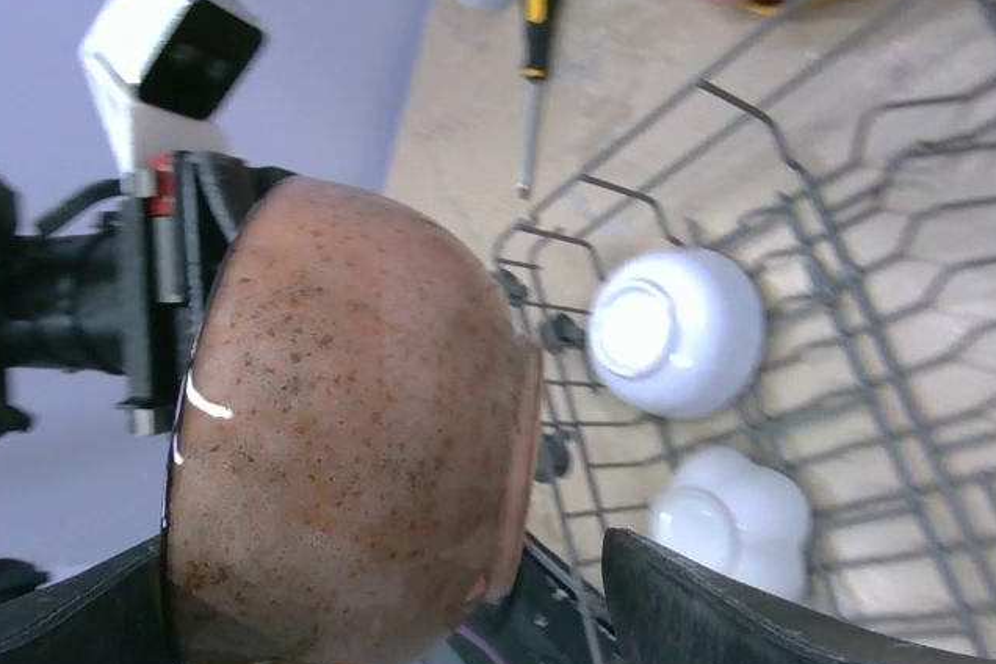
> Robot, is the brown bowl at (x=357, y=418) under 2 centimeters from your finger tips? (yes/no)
No
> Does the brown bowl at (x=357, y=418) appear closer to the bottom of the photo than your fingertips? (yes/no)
No
